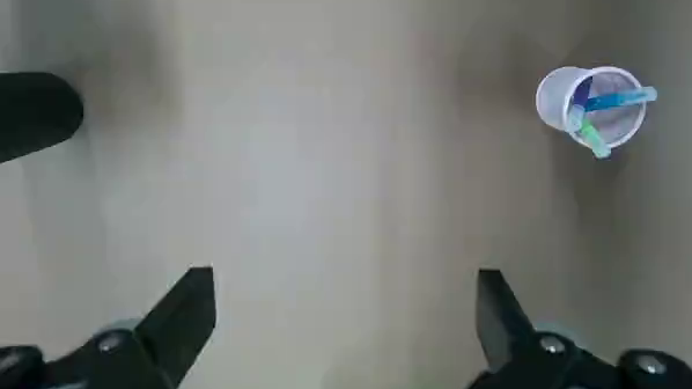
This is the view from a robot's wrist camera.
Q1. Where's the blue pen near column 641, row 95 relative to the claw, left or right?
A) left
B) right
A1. B

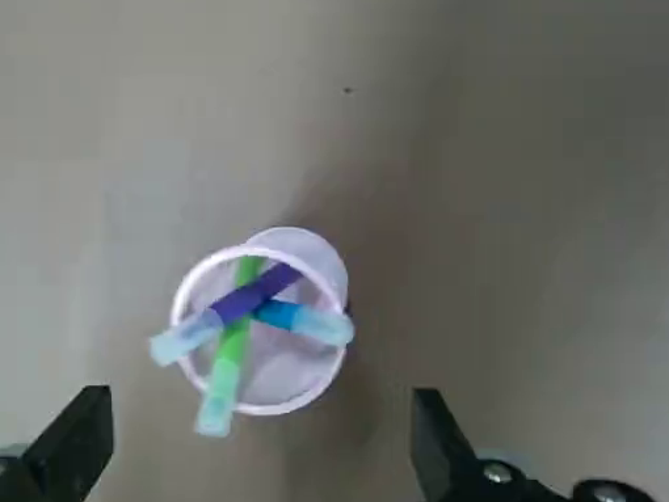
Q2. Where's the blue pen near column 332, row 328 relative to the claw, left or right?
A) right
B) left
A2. A

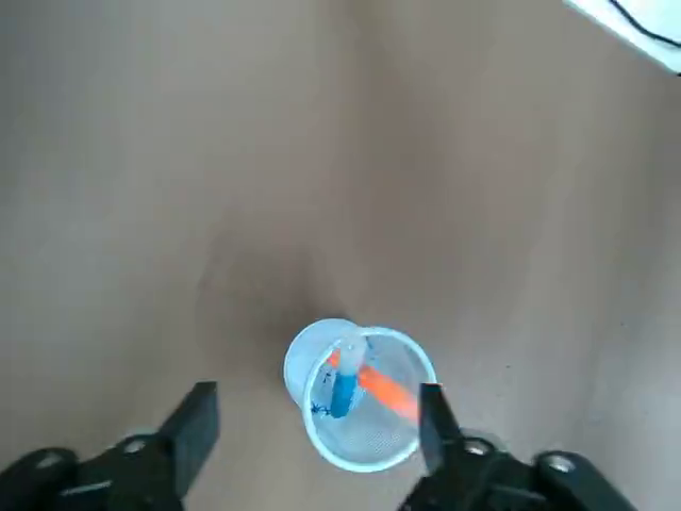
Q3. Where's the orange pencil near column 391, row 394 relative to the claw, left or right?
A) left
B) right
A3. B

